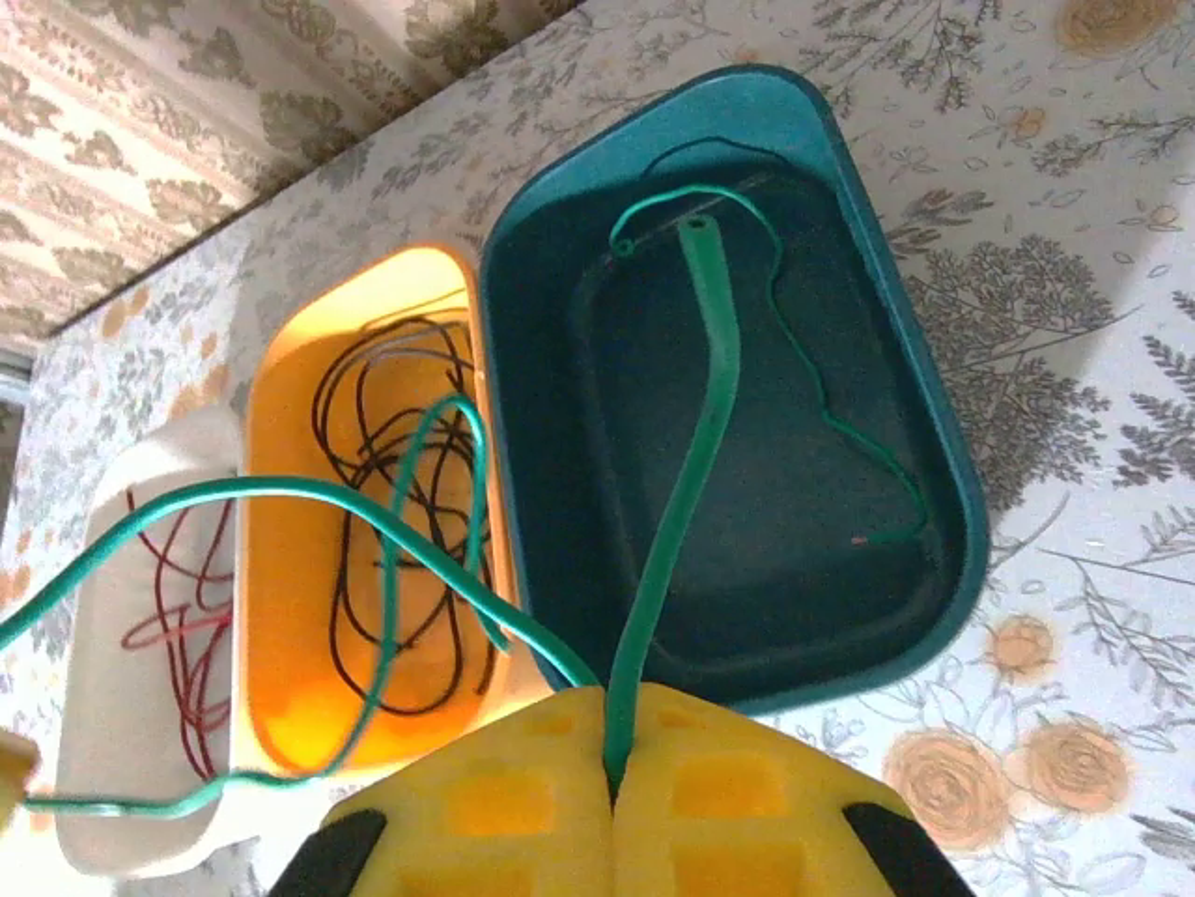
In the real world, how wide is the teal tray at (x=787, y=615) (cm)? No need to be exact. 16 centimetres
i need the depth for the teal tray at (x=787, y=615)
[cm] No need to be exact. 29 centimetres
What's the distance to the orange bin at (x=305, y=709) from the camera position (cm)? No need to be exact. 36 centimetres
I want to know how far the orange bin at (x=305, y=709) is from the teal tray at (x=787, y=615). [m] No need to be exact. 0.24 metres
